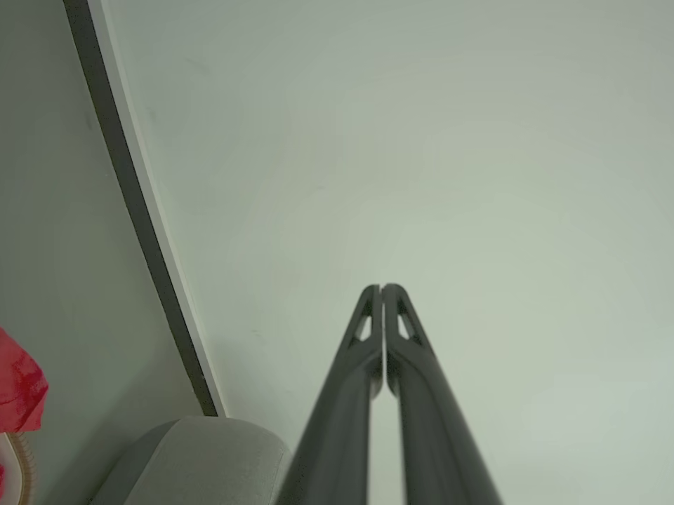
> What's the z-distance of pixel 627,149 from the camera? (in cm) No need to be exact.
roughly 52 cm
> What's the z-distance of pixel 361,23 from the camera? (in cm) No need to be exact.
roughly 52 cm
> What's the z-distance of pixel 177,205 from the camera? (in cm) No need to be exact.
roughly 69 cm
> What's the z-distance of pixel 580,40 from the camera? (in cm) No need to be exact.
roughly 48 cm
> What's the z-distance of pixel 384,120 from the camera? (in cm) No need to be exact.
roughly 57 cm
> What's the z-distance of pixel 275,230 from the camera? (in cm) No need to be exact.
roughly 68 cm
